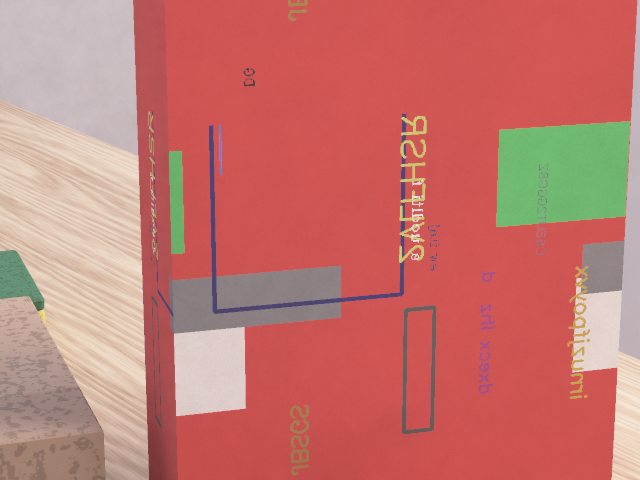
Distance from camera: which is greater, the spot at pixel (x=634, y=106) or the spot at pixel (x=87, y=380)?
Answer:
The spot at pixel (x=634, y=106).
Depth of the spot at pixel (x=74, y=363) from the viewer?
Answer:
0.786 m.
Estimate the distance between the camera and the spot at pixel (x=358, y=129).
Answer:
0.567 m.
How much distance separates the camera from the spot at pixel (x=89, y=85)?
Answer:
4.332 m.
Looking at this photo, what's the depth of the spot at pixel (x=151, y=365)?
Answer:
0.620 m.
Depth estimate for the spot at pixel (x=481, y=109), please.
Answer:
0.578 m.
